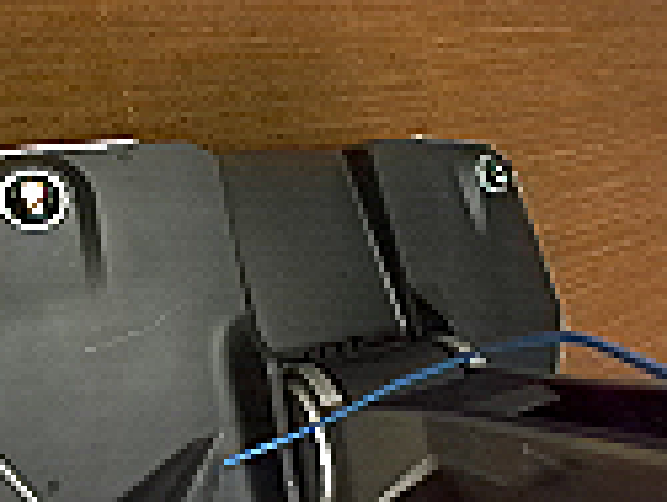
The nearer to the camera, of the surface at (413, 296) and the surface at (253, 477), is the surface at (253, 477).
The distance separating the surface at (189, 419) and the surface at (413, 296) is roughly 27.4 cm.
Looking at the surface at (189, 419) and the surface at (290, 333), what sits nearer the lens is the surface at (189, 419).
